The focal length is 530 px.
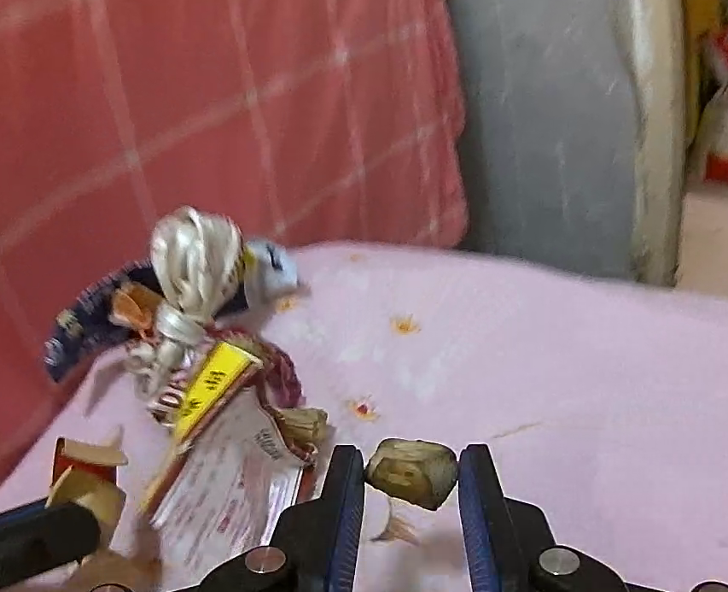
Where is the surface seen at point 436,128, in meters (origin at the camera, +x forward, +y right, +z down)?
(0.542, 0.076, -0.181)

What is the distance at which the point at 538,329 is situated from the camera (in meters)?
0.224

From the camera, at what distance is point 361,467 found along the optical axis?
0.368ft

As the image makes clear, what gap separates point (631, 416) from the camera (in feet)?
0.553

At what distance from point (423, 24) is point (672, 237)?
1.430 ft

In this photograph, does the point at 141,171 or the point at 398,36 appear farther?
the point at 398,36

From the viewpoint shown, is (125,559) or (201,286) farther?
(201,286)

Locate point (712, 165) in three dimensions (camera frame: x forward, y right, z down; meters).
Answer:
(1.217, 0.974, -0.387)

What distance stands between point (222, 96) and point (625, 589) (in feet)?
1.128

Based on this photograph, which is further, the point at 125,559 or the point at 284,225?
the point at 284,225

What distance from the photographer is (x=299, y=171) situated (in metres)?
0.405

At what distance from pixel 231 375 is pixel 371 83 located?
0.364 m

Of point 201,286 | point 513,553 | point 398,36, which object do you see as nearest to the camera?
point 513,553

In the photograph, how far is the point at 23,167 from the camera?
9.02 inches

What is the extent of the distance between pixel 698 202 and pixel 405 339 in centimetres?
131.0

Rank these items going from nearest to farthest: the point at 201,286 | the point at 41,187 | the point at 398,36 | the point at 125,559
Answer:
the point at 125,559
the point at 201,286
the point at 41,187
the point at 398,36

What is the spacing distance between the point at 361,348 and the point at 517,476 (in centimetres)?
10.0

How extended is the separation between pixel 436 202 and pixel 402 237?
6.8 centimetres

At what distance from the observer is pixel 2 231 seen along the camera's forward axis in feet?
0.756

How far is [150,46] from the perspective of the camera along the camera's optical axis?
26.8 centimetres

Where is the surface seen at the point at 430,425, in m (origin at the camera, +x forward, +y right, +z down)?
(0.195, 0.025, 0.049)

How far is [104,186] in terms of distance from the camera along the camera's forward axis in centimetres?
27.7

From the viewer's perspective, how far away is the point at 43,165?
23.9 centimetres
